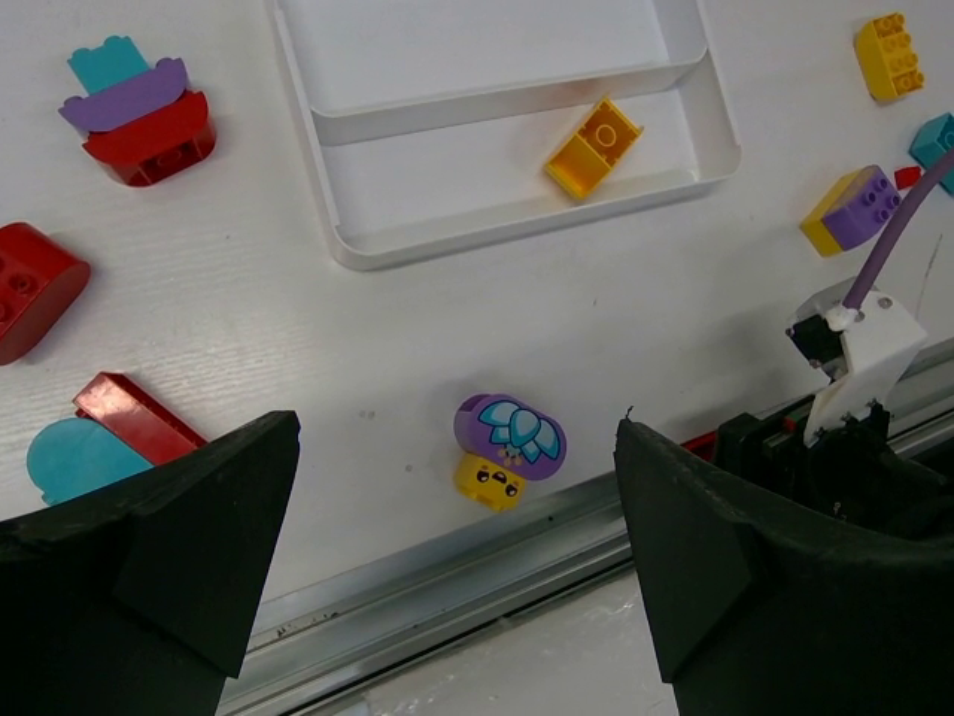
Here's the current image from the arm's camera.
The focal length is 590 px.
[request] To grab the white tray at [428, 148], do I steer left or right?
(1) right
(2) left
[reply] 2
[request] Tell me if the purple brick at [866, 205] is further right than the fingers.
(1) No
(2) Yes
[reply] 2
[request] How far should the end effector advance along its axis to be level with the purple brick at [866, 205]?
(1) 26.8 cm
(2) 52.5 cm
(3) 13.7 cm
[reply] 1
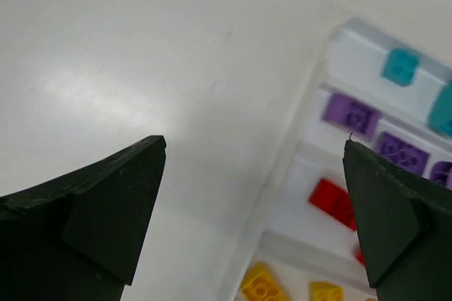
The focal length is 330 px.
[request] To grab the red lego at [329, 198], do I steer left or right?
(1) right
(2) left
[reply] 1
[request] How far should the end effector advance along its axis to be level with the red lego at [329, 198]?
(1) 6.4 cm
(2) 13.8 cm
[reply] 1
